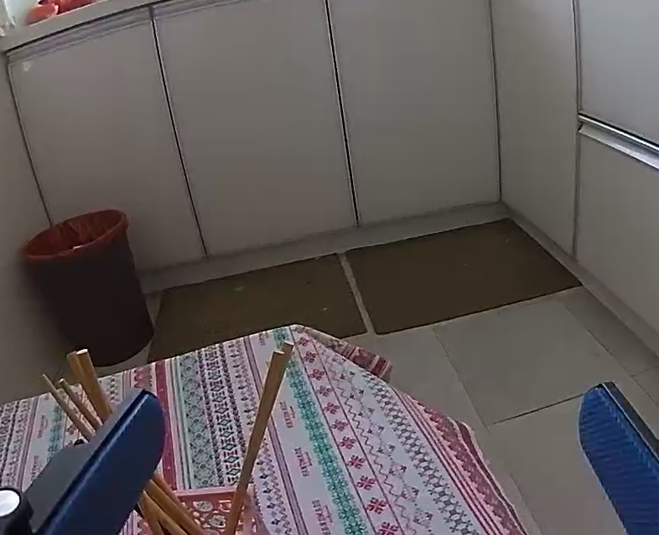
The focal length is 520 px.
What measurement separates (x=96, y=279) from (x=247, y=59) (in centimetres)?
60.9

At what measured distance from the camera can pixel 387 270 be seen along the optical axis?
1.323 m

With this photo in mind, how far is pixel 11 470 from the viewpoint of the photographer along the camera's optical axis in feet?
1.681

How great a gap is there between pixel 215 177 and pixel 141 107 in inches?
10.18

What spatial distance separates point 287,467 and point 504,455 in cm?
42.8

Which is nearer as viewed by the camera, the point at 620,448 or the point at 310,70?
the point at 620,448

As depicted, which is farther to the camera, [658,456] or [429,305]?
[429,305]

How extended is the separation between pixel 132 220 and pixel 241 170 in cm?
32.2

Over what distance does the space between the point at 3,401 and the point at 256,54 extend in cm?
94.9

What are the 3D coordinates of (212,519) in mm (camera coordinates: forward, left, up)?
(350, 91, -189)

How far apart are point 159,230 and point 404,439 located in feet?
3.310

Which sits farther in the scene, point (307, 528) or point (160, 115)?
point (160, 115)

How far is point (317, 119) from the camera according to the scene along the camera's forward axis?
4.049 feet

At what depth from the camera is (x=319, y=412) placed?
0.554 metres

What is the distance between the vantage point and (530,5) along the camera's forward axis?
0.953 m

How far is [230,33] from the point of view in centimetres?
110.8

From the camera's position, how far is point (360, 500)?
43.9 cm

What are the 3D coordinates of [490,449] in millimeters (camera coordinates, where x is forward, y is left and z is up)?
(775, -257, -298)

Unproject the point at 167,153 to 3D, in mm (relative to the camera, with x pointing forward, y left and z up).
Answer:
(1221, 406, 278)

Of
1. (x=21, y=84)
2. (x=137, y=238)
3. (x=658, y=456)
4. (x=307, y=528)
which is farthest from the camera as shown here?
(x=137, y=238)

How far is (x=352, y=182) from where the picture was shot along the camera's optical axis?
133.0 centimetres

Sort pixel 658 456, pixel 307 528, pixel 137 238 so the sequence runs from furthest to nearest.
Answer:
1. pixel 137 238
2. pixel 307 528
3. pixel 658 456

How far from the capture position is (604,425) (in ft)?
0.312
